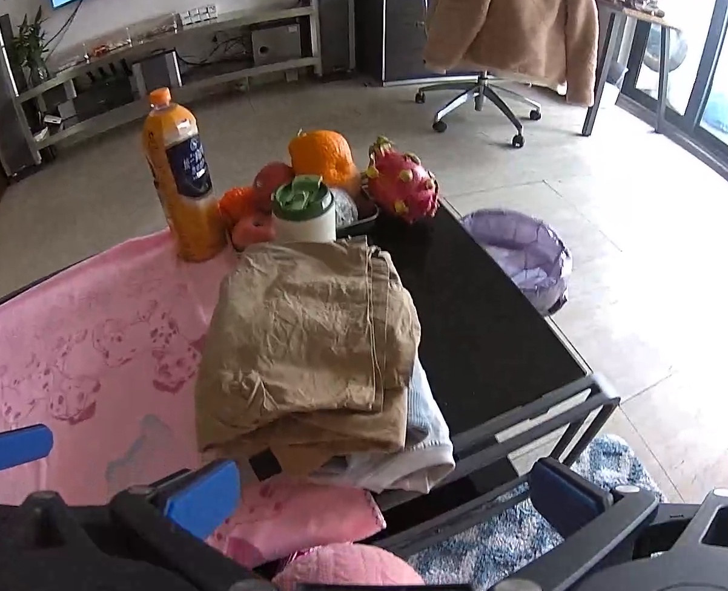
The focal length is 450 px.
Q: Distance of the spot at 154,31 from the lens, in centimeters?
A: About 188.7 cm.
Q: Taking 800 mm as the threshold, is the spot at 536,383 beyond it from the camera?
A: Nope.
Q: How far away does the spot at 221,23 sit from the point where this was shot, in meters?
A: About 1.916 m.
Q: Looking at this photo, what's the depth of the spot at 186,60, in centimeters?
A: About 212.0 cm.
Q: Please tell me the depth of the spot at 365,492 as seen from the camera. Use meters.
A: About 0.431 m.
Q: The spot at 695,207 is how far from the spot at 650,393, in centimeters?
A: About 112.2 cm.
